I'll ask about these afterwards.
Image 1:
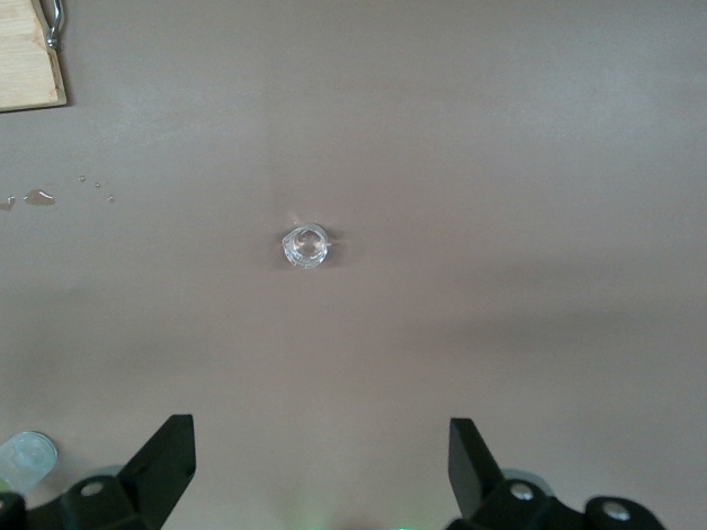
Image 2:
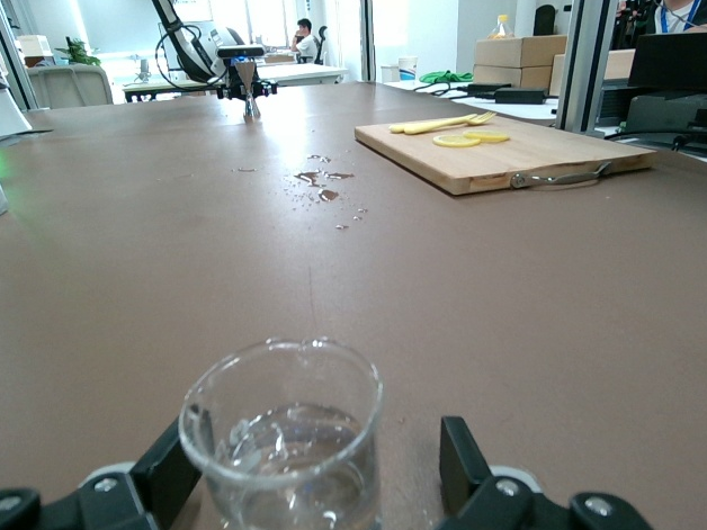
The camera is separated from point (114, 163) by 62.8 cm.
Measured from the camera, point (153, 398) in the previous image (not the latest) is 61.0 cm away.
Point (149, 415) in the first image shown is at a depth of 61.6 cm.
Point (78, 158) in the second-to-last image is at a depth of 53.9 cm.
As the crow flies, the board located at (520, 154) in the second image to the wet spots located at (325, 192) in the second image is 21.8 cm.
